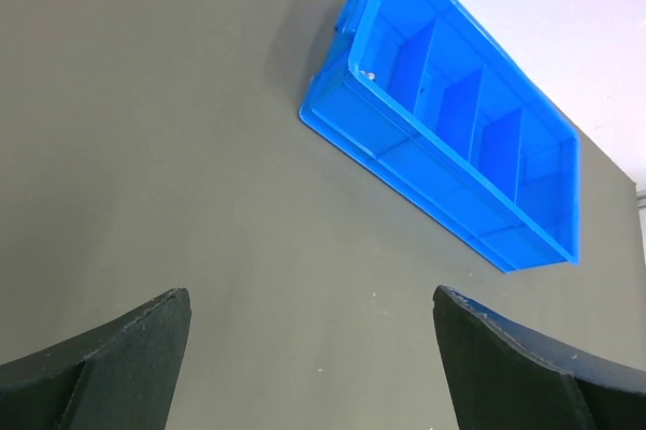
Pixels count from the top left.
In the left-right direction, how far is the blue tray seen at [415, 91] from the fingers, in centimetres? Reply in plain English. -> Relative to the jaws, the side-to-side position of the blue tray seen at [415, 91] is 10.0 cm right.
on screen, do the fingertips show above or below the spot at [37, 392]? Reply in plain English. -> The fingertips appear above the spot at [37, 392] in the picture.
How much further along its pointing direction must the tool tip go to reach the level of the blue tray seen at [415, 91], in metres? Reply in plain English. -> To be level with the blue tray seen at [415, 91], the gripper must still advance 0.291 m.
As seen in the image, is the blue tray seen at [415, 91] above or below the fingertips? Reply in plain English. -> In the image, the blue tray seen at [415, 91] is above the fingertips.
